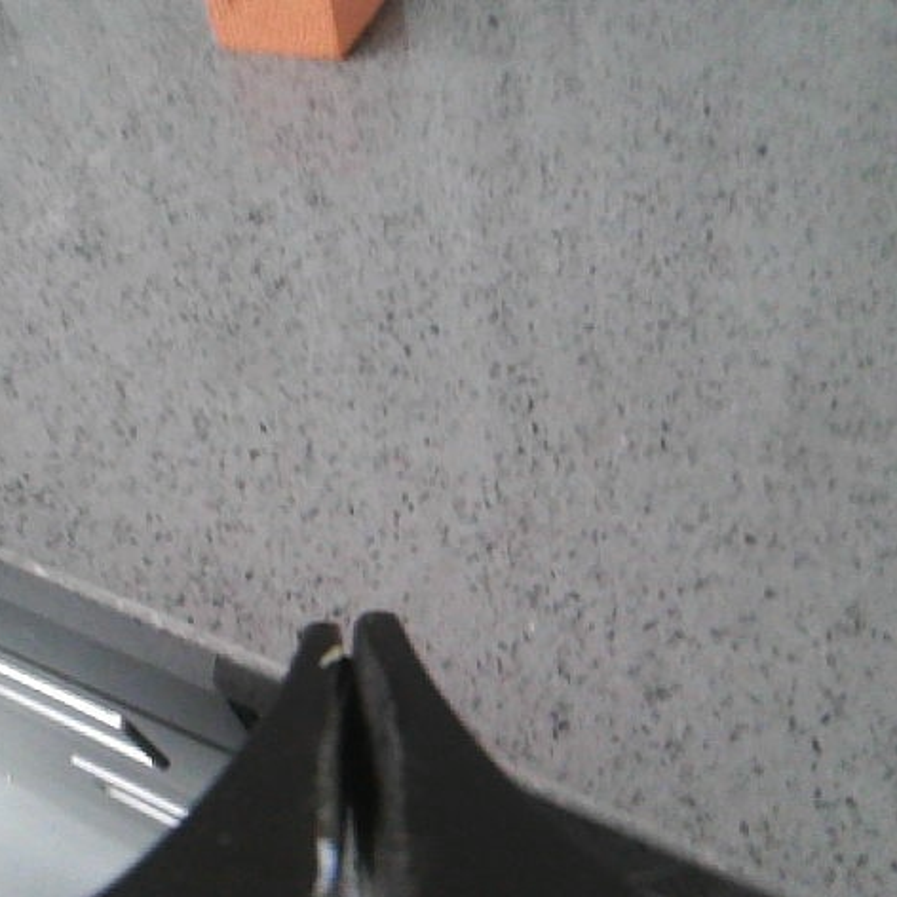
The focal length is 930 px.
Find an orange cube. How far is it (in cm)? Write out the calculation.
Location: (291, 38)
Endpoints: (213, 29), (363, 29)
Apparent size = 363 - 213 = 150 px
Physical size ≈ 6.3 cm
Distance = focal length · physical size / apparent size = 930 · 6.3 / 150 = 39.1 cm
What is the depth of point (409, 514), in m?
0.248
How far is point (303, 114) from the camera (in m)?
0.365
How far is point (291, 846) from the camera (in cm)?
6.8
